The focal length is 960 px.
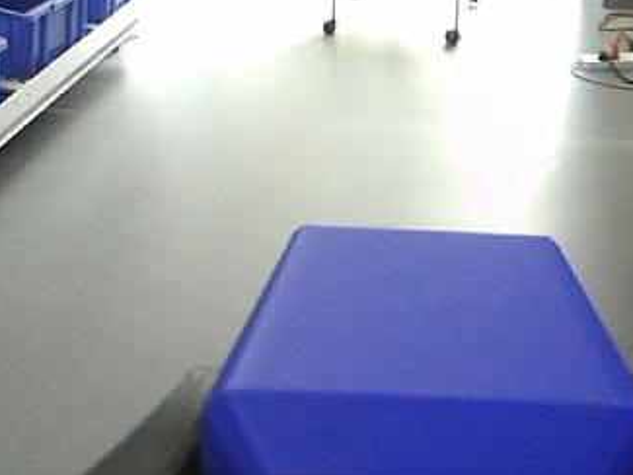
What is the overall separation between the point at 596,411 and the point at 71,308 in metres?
1.907

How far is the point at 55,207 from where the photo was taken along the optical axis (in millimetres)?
2290

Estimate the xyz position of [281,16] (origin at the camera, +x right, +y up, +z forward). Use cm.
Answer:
(-12.7, 81.5, 356.8)

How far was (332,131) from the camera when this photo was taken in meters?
2.657

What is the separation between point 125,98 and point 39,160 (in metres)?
0.448

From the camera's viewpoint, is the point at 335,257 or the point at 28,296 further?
the point at 28,296

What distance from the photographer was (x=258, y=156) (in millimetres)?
2515

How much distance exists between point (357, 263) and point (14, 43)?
236.9 centimetres

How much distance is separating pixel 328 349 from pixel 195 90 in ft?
9.435

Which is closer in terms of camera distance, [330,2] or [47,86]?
[47,86]

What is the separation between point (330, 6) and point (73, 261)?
1906mm

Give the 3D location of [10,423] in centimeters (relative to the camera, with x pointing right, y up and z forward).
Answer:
(-48.5, -29.8, 164.5)

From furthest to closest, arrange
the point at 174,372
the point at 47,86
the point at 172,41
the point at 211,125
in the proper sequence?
1. the point at 172,41
2. the point at 211,125
3. the point at 47,86
4. the point at 174,372

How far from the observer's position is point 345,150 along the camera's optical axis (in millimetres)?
2543

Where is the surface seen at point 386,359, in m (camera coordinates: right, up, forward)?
(0.007, -0.013, 0.101)

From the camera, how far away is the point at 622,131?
259.9cm

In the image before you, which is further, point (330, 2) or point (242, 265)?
point (330, 2)

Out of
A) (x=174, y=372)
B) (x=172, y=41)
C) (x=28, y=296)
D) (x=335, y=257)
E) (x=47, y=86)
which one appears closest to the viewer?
(x=335, y=257)

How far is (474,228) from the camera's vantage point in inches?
85.06

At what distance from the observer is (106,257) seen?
208.8 cm

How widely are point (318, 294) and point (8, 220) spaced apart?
222.6 cm

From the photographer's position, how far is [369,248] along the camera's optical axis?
13.8cm

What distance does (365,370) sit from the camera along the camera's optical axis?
0.326ft
